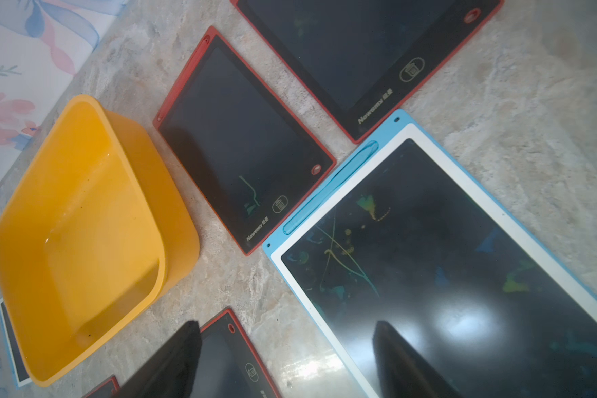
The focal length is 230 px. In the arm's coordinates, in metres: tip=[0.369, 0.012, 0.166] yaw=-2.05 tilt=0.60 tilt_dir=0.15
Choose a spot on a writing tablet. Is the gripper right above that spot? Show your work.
Writing tablet: at (250, 154)
Where the gripper would land: (344, 260)
Error right in the picture ≈ -0.107 m
Error up in the picture ≈ 0.103 m
Picture right, in the arm's axes = (cos(yaw), sin(yaw)) = (cos(-2.05), sin(-2.05)) = (-0.461, -0.887)
Picture up, in the arm's axes = (-sin(yaw), cos(yaw)) = (0.887, -0.461)
Move = error right * picture right + error up * picture up = -0.107 * (-0.461, -0.887) + 0.103 * (0.887, -0.461) = (0.141, 0.047) m
New position = tip + move = (0.369, 0.012) + (0.141, 0.047) = (0.510, 0.059) m
Length of the move = sqrt(0.141^2 + 0.047^2) = 0.149 m
Lined up (within 0.02 m)? 0.149 >= 0.02, so no
